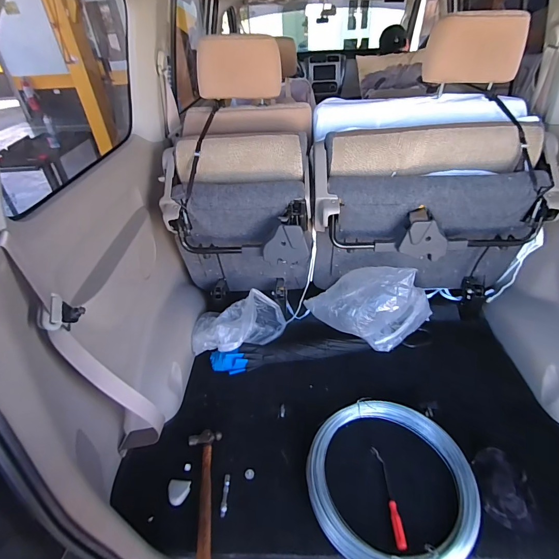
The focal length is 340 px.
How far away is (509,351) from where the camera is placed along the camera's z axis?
123.3 centimetres

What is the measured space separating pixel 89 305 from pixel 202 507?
58.6 centimetres

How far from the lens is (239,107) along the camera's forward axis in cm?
115.1

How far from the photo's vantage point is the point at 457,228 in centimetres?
108.3

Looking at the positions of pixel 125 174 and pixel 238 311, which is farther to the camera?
pixel 238 311

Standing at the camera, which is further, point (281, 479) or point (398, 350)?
point (398, 350)

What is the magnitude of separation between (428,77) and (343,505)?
1300mm

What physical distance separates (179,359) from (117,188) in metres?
0.581

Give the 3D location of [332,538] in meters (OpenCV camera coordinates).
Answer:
(0.129, 0.628, 0.841)

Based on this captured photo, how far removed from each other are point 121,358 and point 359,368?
78.2 centimetres

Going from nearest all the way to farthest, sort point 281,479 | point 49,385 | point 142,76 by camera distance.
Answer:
1. point 49,385
2. point 281,479
3. point 142,76

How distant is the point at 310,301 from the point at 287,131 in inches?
24.60

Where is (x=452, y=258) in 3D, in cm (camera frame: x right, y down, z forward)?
(64.3, -8.0, 126.9)

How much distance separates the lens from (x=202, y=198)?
1057 millimetres

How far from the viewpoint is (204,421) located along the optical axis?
1063 mm

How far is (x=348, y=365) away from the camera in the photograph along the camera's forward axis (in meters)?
1.210

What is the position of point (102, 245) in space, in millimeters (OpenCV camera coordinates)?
(-471, -93, 892)

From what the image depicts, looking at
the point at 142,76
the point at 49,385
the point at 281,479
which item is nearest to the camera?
the point at 49,385

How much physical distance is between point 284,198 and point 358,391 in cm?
69.7

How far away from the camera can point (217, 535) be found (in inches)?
33.39

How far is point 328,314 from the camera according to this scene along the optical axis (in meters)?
1.207

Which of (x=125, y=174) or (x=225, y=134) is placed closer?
(x=125, y=174)

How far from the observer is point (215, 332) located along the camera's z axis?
46.91 inches
